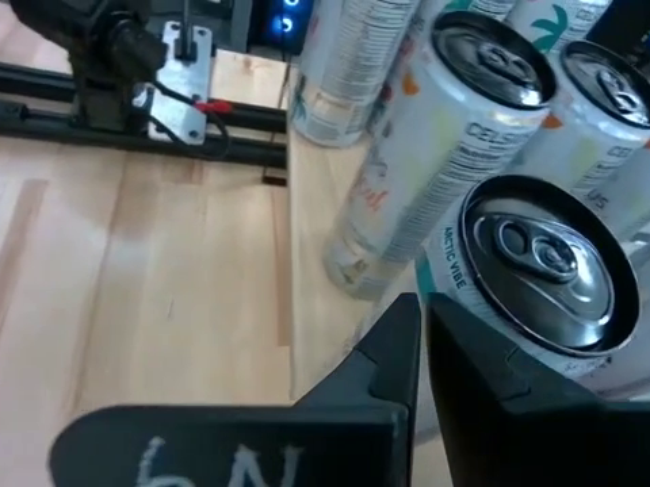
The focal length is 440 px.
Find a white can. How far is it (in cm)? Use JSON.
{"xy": [356, 27], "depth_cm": 24.7}
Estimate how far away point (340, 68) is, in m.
0.270
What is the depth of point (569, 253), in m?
0.133
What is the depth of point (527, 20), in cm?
26.9
